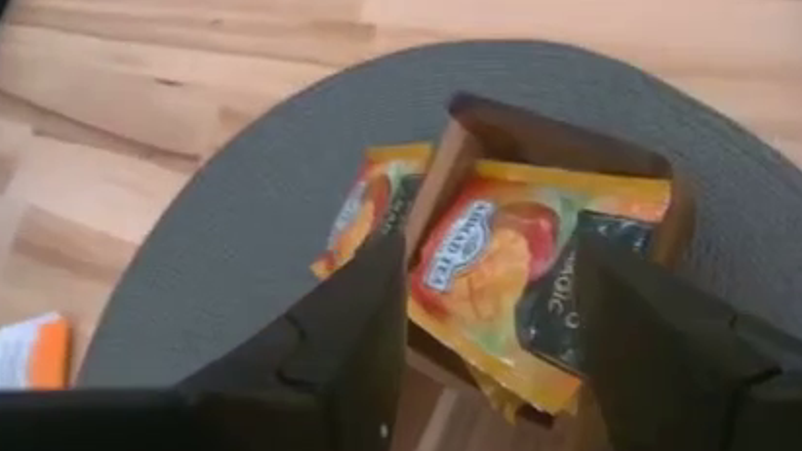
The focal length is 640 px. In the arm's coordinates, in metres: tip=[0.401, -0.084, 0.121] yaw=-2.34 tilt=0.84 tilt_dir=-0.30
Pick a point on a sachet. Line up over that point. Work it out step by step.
Sachet: pixel (516, 284)
Spot straight below the gripper: (636, 329)
Offset right in the picture: about -0.022 m
Offset up in the picture: about 0.008 m
Picture right, in the arm's axes = (cos(yaw), sin(yaw)) = (cos(-2.34), sin(-2.34)) = (-0.696, -0.718)
Picture up, in the arm's axes = (-sin(yaw), cos(yaw)) = (0.718, -0.696)
Move = offset right * picture right + offset up * picture up = -0.022 * (-0.696, -0.718) + 0.008 * (0.718, -0.696) = (0.021, 0.010) m
Goal = tip + move = (0.401, -0.084) + (0.021, 0.010) = (0.422, -0.074) m
Length of the move = sqrt(0.021^2 + 0.010^2) = 0.023 m
Lined up already (within 0.02 m)? 0.023 >= 0.02, so no
